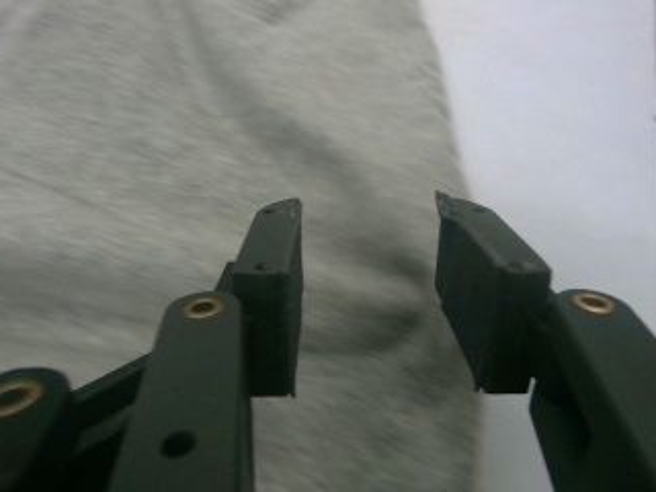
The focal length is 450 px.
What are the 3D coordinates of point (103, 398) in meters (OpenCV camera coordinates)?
(-0.033, 0.023, 0.067)

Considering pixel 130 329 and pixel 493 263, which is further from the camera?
pixel 130 329

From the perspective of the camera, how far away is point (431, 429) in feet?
0.376

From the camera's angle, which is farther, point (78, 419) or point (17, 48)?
point (17, 48)

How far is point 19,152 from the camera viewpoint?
0.568 feet

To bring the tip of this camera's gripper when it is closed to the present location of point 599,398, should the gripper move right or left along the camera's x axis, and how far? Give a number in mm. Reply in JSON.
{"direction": "right", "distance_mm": 23}

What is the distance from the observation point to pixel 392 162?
16.4 cm

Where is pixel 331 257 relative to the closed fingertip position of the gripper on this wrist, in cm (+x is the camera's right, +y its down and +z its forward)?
(-1.1, -0.3, 3.1)

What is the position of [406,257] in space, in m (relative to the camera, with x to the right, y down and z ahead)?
(0.025, 0.004, 0.143)

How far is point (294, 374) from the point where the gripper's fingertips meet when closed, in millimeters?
36

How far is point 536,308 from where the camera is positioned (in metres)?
0.076

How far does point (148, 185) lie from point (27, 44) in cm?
11.3

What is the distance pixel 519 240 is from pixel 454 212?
0.018 m

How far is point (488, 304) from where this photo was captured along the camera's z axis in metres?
0.079

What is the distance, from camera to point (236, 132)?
17.5cm

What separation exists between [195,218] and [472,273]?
10.1 cm

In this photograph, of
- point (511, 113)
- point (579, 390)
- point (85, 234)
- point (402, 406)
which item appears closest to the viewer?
point (579, 390)

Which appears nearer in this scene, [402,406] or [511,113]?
[402,406]

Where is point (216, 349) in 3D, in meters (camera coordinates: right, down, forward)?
(-0.016, 0.015, 0.064)

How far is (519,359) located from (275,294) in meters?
0.045

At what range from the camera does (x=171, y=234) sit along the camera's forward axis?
151mm

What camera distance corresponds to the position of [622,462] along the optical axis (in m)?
0.049

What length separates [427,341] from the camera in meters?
0.127

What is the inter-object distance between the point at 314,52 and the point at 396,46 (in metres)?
0.037

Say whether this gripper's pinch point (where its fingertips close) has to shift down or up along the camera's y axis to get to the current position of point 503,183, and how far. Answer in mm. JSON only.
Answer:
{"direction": "up", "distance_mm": 29}

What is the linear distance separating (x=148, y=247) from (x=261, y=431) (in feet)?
0.234

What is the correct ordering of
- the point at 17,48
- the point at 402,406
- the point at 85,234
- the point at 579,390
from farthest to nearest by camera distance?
the point at 17,48
the point at 85,234
the point at 402,406
the point at 579,390
